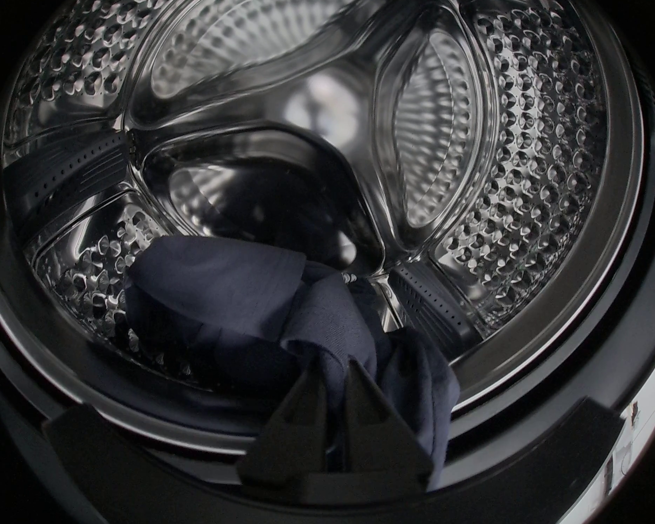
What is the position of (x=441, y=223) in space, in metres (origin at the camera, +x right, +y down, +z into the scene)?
(0.184, -0.062, 0.259)

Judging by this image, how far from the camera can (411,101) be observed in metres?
0.145

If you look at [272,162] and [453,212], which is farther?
[453,212]

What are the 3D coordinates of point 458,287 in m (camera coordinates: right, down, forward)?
(0.173, 0.034, 0.207)

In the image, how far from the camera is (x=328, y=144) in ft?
0.522

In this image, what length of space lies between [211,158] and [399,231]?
26.5 centimetres

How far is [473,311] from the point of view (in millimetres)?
175

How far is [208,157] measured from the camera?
6.39 inches

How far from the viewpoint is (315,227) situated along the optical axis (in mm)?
247

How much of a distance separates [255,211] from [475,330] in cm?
29.2

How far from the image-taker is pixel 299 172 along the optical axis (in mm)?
186

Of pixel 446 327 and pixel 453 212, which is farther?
pixel 453 212

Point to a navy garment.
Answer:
(233, 300)

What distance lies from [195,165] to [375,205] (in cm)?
22.6

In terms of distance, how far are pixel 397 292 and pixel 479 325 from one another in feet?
0.384

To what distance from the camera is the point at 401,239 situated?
26.6 cm

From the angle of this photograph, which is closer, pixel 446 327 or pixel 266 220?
pixel 446 327

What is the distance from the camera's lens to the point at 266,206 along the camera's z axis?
8.79 inches
